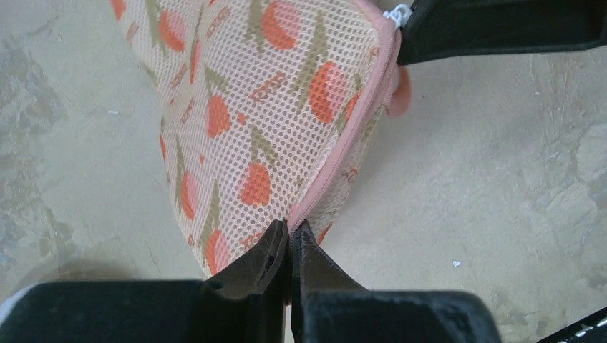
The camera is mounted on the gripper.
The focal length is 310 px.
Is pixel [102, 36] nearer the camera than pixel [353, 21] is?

no

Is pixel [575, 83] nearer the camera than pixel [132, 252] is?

yes

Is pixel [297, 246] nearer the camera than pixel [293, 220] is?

yes

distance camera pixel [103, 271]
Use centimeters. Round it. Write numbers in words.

thirty centimetres

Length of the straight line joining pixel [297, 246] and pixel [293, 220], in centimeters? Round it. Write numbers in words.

three centimetres

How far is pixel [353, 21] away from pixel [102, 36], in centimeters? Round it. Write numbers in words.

twenty-two centimetres

